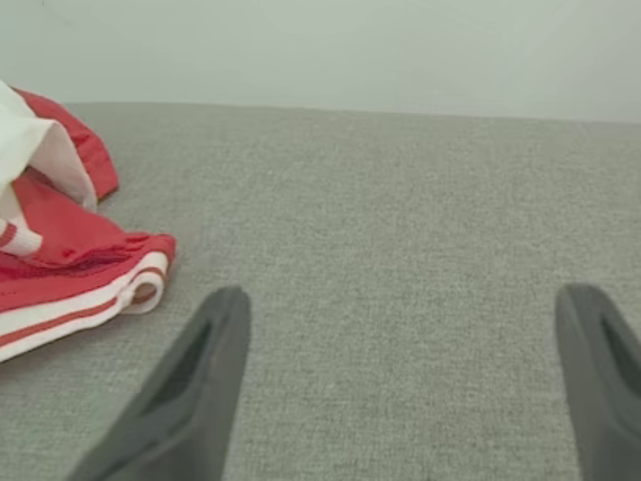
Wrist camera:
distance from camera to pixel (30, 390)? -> 25.6 centimeters
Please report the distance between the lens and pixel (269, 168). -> 38.6 centimeters
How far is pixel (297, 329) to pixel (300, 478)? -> 6.6 centimeters
